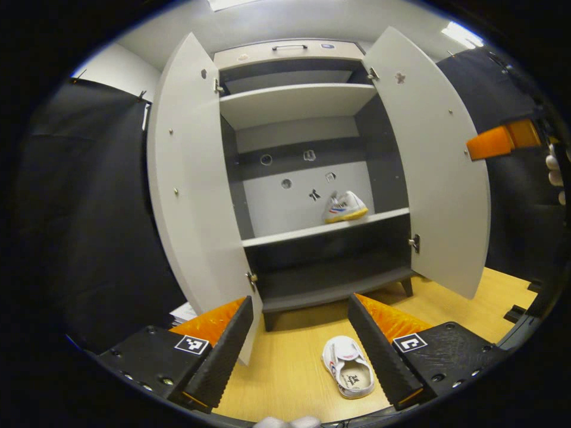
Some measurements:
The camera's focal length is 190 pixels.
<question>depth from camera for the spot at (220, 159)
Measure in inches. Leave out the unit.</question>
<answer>14.5</answer>
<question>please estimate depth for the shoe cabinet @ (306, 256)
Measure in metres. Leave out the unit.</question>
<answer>0.649</answer>
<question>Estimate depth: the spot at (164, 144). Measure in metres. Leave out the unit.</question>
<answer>0.173</answer>
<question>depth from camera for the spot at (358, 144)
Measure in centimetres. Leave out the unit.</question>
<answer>61.9</answer>
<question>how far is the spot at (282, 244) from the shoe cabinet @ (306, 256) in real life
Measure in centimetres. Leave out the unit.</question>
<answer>10.0</answer>
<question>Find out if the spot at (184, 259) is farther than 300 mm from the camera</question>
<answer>Nope.</answer>
